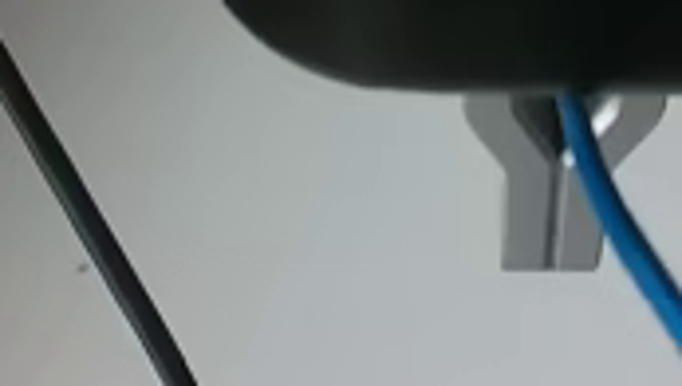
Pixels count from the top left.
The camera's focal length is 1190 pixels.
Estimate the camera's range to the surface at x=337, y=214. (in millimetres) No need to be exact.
325 mm
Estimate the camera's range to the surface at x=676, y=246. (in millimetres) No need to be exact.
276 mm
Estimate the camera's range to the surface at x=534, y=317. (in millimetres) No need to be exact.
280 mm
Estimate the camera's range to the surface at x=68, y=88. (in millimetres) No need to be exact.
409 mm
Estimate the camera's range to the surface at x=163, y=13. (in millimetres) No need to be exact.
417 mm
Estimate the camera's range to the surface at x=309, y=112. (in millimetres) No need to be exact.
356 mm
